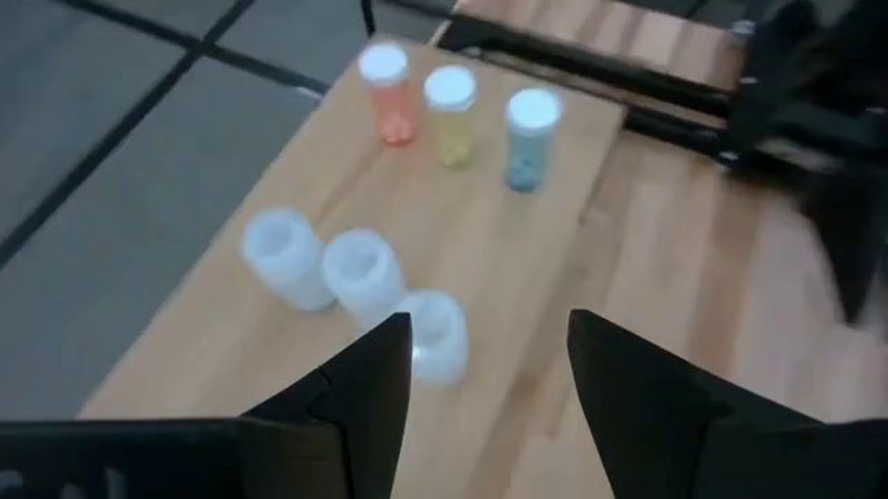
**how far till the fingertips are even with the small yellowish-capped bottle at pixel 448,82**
Estimated 15.5 centimetres.

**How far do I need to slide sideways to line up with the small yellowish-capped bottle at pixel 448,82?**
Close to 1.1 centimetres left.

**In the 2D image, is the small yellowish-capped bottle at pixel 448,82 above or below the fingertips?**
In the 2D image, the small yellowish-capped bottle at pixel 448,82 is above the fingertips.

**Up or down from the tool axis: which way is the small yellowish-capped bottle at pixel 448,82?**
Go up.

